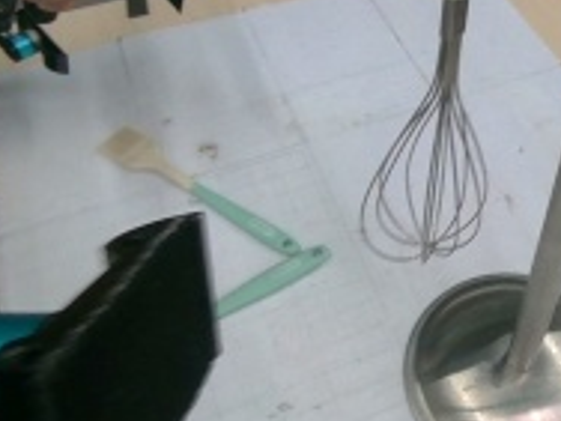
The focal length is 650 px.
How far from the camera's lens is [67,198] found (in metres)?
0.555

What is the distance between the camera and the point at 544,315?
335mm

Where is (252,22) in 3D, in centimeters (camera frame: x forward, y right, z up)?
(66.7, -2.5, 18.7)

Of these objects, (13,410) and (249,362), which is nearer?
(13,410)

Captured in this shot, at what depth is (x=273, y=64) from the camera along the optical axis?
0.626 m

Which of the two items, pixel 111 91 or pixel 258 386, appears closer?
pixel 258 386

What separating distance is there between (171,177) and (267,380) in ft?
0.641

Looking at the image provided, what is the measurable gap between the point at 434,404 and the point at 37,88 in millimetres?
458

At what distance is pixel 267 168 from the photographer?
547 millimetres

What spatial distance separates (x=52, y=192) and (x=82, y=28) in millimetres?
222

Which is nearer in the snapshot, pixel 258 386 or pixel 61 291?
pixel 258 386

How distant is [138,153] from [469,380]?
326 millimetres

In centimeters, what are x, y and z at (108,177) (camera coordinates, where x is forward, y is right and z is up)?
(56.4, -13.3, 2.6)

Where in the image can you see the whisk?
(431, 174)

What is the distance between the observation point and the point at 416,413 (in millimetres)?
400

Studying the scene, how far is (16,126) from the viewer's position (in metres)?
0.614

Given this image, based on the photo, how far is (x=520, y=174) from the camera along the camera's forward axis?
0.505 m

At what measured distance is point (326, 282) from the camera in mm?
472
